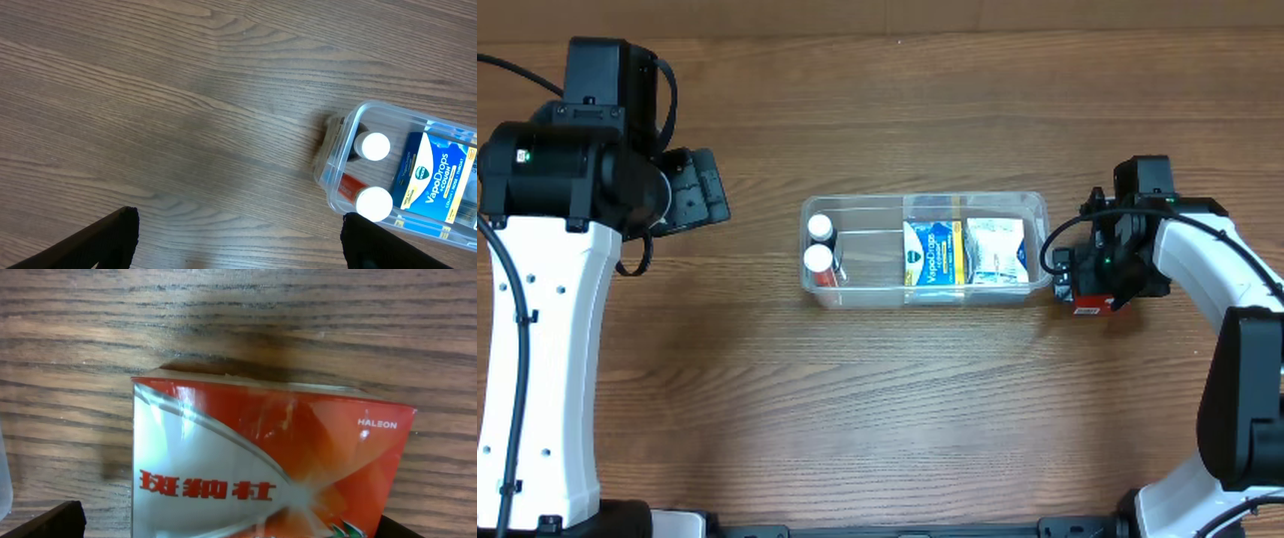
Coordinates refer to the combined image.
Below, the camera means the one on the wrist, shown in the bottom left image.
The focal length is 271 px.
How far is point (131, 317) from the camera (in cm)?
9.1
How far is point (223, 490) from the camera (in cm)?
7.3
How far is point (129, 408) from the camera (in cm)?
10.1
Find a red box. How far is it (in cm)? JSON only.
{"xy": [268, 476], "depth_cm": 7.1}
